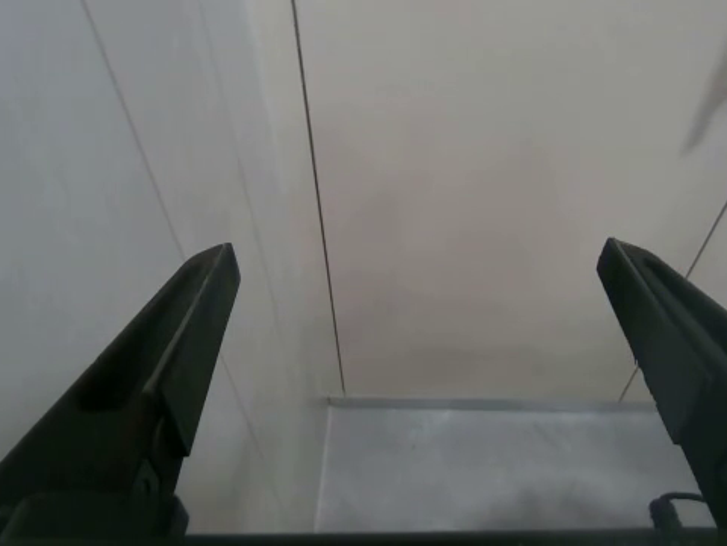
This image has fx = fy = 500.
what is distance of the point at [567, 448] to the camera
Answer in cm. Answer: Its depth is about 74.2 cm.
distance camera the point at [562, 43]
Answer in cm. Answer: It's about 35.0 cm away.
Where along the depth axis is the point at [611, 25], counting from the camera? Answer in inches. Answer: It's about 13.4 in away.
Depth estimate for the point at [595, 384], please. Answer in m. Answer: The depth is 0.663 m.
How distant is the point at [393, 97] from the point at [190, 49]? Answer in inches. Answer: My estimate is 6.9 in.
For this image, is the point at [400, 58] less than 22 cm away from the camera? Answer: no
